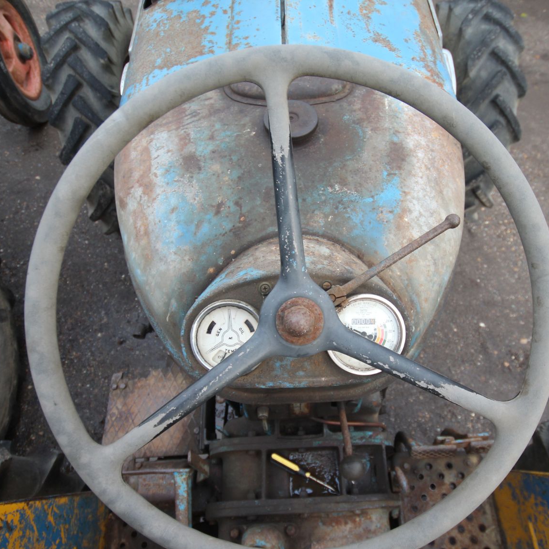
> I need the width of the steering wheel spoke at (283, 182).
Probably around 1.8 cm.
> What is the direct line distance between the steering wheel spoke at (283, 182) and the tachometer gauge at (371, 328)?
Estimated: 17.1 cm.
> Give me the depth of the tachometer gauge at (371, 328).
About 61.1 cm.
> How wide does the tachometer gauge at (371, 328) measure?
8.1 cm
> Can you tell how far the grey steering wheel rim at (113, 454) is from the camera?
The camera is 54.3 cm from the grey steering wheel rim at (113, 454).
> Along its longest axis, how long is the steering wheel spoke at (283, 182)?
About 17.9 cm.
